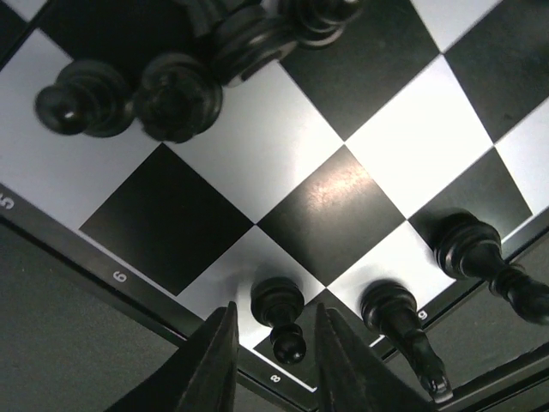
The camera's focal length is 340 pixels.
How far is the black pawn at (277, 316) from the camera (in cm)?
9.2
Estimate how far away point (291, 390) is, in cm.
12.0
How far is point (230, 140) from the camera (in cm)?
8.1
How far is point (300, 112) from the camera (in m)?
0.081
